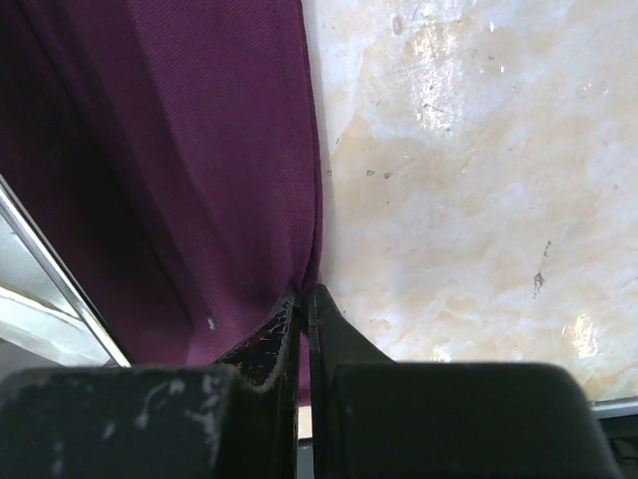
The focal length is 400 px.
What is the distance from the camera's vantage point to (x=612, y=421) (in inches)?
7.81

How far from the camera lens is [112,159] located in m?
0.120

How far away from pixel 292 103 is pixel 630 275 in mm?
141

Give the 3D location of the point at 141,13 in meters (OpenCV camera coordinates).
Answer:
(-0.045, -0.057, 0.100)

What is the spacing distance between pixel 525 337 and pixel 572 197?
66 mm

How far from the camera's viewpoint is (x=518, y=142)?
0.121 m

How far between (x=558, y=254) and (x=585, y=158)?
0.036m

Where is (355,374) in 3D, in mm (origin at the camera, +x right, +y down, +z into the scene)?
(3, 12, 34)

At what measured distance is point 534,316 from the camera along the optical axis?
160 millimetres

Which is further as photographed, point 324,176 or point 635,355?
point 635,355

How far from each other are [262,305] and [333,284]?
0.028m

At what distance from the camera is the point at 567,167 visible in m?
0.125

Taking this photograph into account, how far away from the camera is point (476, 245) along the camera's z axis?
0.141 metres

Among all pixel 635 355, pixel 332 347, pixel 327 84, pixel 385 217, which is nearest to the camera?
pixel 332 347

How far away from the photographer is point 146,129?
11.6 cm

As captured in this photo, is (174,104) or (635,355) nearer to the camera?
(174,104)

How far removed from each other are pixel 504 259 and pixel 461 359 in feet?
0.178

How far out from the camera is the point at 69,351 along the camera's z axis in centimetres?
15.7

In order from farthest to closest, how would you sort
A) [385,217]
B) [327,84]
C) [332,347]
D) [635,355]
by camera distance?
[635,355] > [385,217] > [327,84] > [332,347]

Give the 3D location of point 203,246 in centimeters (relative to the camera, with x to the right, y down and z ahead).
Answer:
(-4.0, 0.2, 13.6)

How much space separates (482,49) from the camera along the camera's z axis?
0.107 m

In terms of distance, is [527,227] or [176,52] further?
[527,227]
